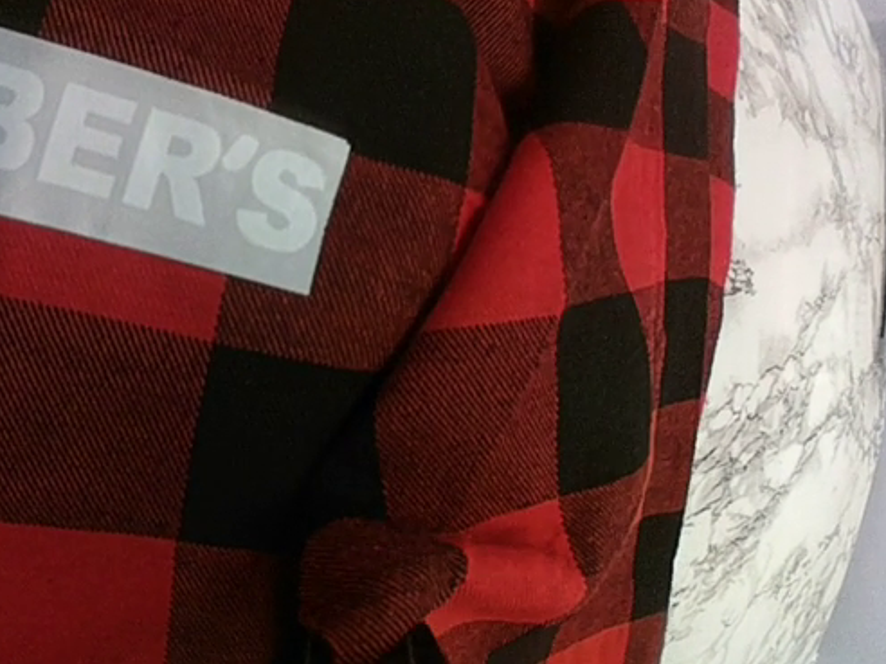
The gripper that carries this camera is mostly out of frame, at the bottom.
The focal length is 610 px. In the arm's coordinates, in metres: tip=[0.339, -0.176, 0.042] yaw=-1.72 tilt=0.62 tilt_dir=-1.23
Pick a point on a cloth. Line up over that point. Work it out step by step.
Cloth: at (189, 510)
Going straight down, the gripper lands at: (300, 591)
Error right in the image ≈ -0.020 m
Error up in the image ≈ 0.022 m
Image right, in the arm's axes = (cos(yaw), sin(yaw)) = (cos(-1.72), sin(-1.72)) = (-0.149, -0.989)
Image up, in the arm's axes = (-sin(yaw), cos(yaw)) = (0.989, -0.149)
Move = error right * image right + error up * image up = -0.020 * (-0.149, -0.989) + 0.022 * (0.989, -0.149) = (0.025, 0.017) m
Goal = tip + move = (0.339, -0.176) + (0.025, 0.017) = (0.364, -0.159) m
Distance to move = sqrt(0.025^2 + 0.017^2) = 0.030 m
Already lined up (within 0.02 m)? 0.030 >= 0.02, so no
